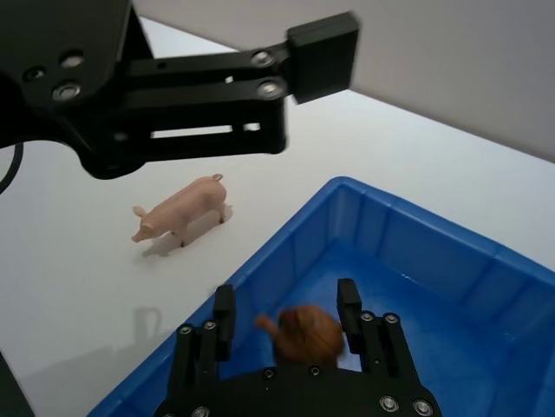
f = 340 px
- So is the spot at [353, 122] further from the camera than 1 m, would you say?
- no
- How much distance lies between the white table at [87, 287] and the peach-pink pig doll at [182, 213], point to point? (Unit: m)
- I get 0.108 m.
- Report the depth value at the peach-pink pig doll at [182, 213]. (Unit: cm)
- Depth: 30.4 cm.
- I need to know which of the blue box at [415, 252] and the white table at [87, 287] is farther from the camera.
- The white table.
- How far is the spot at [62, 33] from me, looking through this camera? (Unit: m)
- Around 0.080 m.
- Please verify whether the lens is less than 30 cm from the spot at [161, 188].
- no
